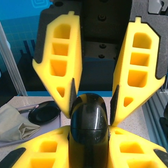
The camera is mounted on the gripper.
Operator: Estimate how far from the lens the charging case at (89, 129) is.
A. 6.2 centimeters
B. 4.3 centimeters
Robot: A.
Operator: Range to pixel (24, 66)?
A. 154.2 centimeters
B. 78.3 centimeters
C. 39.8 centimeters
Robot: B.
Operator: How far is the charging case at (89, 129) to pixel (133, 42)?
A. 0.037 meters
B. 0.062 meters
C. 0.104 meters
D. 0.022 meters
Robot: B.
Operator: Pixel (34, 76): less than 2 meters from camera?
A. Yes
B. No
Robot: A.
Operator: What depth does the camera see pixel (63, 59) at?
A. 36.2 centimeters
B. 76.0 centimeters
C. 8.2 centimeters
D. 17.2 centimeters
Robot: C.
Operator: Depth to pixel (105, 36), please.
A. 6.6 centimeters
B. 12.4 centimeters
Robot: B.
